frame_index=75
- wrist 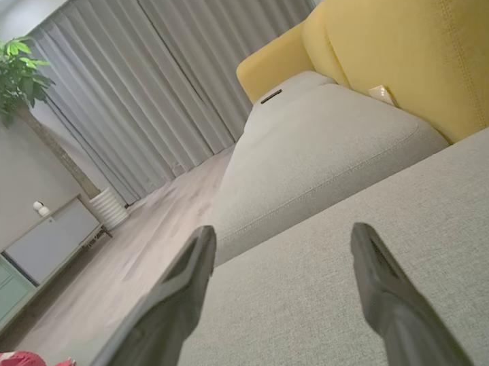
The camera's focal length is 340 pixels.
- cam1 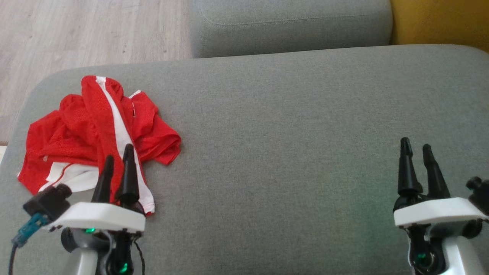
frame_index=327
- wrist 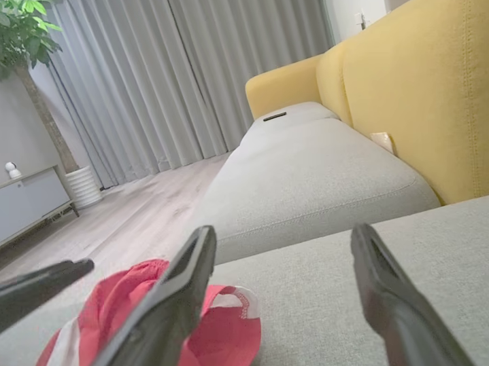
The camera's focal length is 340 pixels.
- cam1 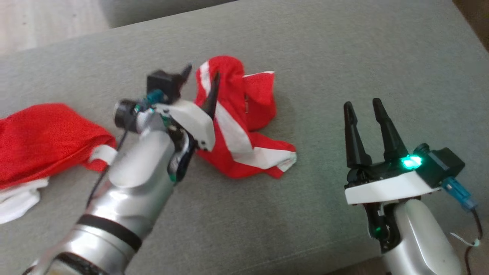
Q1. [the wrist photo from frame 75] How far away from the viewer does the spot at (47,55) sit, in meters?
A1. Estimated at 3.84 m.

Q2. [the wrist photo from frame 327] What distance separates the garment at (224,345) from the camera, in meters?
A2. I'd estimate 0.25 m.

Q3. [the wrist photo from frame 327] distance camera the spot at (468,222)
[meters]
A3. It's about 0.36 m away.

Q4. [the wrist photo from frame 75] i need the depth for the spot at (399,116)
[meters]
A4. It's 0.70 m away.

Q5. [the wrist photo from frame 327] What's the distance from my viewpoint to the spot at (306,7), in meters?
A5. The depth is 3.49 m.

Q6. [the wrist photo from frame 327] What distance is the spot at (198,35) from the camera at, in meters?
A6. Approximately 3.68 m.

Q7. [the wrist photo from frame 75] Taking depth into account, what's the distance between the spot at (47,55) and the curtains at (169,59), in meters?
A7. Straight line: 1.30 m.

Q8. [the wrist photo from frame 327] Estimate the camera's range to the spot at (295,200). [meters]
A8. Approximately 0.69 m.

